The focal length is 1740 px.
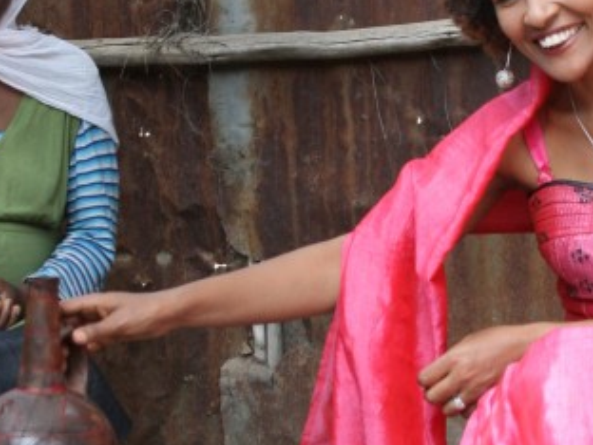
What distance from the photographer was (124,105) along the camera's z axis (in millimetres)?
5493

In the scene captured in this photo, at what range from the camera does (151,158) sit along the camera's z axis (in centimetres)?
547

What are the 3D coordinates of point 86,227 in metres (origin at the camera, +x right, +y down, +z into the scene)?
(-0.54, 0.01, 4.49)

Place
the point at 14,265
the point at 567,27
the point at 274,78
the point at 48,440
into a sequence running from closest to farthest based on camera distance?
the point at 48,440 → the point at 567,27 → the point at 14,265 → the point at 274,78

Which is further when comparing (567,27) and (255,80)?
(255,80)

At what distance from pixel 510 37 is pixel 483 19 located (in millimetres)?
257

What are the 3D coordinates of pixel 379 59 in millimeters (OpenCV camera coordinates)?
(235, -462, 4920)

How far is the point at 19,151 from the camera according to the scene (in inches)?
175

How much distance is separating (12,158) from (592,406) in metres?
2.11

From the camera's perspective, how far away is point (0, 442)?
275 cm

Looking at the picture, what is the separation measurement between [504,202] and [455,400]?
63 cm

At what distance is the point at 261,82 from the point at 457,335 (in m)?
0.97

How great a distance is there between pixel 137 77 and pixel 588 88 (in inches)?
89.2

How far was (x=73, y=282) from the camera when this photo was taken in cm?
429

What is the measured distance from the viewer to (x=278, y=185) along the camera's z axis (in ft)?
16.9

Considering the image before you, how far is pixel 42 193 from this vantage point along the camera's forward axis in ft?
14.5

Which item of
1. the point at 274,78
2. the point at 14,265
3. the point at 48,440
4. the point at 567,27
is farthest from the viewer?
the point at 274,78

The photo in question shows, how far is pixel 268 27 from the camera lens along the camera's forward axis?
5.17 m

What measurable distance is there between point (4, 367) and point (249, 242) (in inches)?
55.6

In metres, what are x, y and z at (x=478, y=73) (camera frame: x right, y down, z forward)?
(0.50, -0.41, 4.76)

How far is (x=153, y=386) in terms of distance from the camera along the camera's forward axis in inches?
219

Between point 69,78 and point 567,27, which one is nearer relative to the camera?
point 567,27

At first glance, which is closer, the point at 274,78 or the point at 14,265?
the point at 14,265
